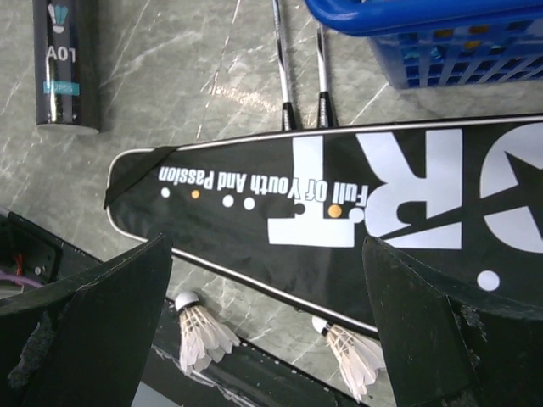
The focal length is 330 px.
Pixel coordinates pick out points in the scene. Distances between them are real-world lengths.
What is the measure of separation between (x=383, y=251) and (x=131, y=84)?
403 mm

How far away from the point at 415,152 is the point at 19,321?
28.6cm

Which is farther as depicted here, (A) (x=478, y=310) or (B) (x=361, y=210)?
(B) (x=361, y=210)

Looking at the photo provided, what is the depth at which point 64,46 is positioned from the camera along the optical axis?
0.372m

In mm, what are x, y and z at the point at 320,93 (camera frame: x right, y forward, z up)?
(41, 325, 106)

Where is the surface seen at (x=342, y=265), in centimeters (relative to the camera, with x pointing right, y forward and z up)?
(5.8, 30.0, -5.8)

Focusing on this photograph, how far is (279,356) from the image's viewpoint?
14.38 inches

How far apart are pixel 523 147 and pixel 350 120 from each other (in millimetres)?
147

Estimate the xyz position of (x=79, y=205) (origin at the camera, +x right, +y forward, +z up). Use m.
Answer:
(-0.271, 0.450, -0.005)

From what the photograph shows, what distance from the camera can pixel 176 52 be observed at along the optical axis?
1.285 feet

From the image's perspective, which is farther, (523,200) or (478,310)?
(523,200)

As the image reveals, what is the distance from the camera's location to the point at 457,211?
0.278m

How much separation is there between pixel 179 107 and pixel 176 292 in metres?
0.224

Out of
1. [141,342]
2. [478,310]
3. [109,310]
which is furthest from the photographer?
[141,342]

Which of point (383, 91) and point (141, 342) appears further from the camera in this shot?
point (383, 91)

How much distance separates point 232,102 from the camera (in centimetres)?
37.1

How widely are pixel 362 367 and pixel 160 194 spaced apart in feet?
0.874

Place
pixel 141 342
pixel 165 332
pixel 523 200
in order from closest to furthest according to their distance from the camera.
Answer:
pixel 141 342
pixel 523 200
pixel 165 332

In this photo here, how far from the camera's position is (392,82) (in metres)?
0.283

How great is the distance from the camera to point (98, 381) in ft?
0.295

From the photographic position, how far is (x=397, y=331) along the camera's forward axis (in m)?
0.106

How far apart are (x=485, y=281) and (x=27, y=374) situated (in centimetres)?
30.4

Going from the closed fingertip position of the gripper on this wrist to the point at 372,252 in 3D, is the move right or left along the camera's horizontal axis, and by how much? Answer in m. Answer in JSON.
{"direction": "right", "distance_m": 0.043}

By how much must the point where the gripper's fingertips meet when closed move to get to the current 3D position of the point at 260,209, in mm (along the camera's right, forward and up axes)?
(-12, 178, 11)

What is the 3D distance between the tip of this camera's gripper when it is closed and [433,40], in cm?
14.0

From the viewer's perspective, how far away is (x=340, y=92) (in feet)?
1.092

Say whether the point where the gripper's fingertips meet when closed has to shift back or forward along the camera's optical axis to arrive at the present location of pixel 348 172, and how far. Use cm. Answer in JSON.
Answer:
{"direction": "forward", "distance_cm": 14.8}
